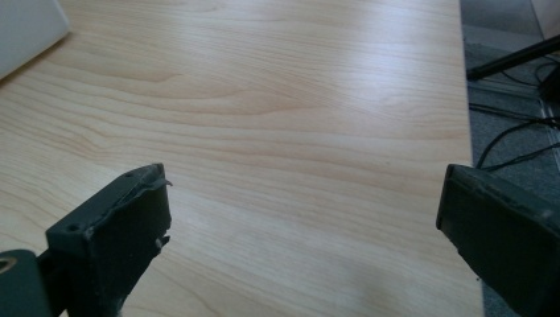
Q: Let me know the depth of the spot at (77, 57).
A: 0.220 m
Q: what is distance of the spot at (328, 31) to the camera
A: 0.240 m
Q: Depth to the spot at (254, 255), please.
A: 0.130 m
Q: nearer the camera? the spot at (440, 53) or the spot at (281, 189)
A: the spot at (281, 189)
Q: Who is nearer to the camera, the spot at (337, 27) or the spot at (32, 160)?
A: the spot at (32, 160)
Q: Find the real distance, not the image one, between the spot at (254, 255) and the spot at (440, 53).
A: 0.206 m
